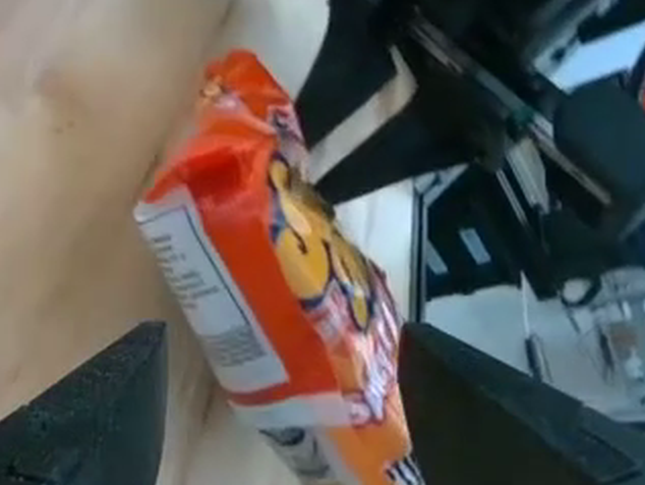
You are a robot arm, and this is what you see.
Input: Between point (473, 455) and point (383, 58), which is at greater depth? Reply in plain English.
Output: Out of point (473, 455) and point (383, 58), the one further from the camera is point (383, 58).
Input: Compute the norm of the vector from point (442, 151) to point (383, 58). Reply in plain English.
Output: The actual distance between point (442, 151) and point (383, 58) is close to 1.9 inches.
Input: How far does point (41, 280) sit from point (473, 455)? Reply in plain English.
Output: In the real scene, point (473, 455) and point (41, 280) are separated by 4.5 inches, point to point.
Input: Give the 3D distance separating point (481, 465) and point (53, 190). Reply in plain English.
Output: The distance of point (481, 465) from point (53, 190) is about 5.1 inches.
